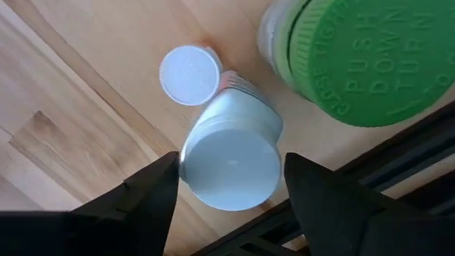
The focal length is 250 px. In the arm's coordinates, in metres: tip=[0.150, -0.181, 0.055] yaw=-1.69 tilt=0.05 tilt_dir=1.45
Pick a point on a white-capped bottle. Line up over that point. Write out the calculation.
White-capped bottle: pixel (232, 161)
Spot straight below the gripper: (237, 164)
Error right in the picture: about -0.003 m
Error up in the picture: about 0.007 m
Picture right, in the arm's axes = (cos(yaw), sin(yaw)) = (cos(-1.69), sin(-1.69)) = (-0.119, -0.993)
Picture up, in the arm's axes = (-sin(yaw), cos(yaw)) = (0.993, -0.119)
Move = error right * picture right + error up * picture up = -0.003 * (-0.119, -0.993) + 0.007 * (0.993, -0.119) = (0.007, 0.002) m
Goal = tip + move = (0.150, -0.181) + (0.007, 0.002) = (0.157, -0.179) m
Length of the move = sqrt(0.007^2 + 0.002^2) = 0.007 m
Already lined up (within 0.02 m)? 0.007 < 0.02, so yes
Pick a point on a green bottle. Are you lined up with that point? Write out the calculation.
Green bottle: pixel (364, 47)
Spot straight below the gripper: (237, 164)
Error right in the picture: about 0.033 m
Error up in the picture: about 0.051 m
Picture right, in the arm's axes = (cos(yaw), sin(yaw)) = (cos(-1.69), sin(-1.69)) = (-0.119, -0.993)
Picture up, in the arm's axes = (-sin(yaw), cos(yaw)) = (0.993, -0.119)
Move = error right * picture right + error up * picture up = 0.033 * (-0.119, -0.993) + 0.051 * (0.993, -0.119) = (0.047, -0.039) m
Goal = tip + move = (0.150, -0.181) + (0.047, -0.039) = (0.197, -0.220) m
Length of the move = sqrt(0.047^2 + (-0.039)^2) = 0.061 m
Lined up (within 0.02 m)? 0.061 >= 0.02, so no
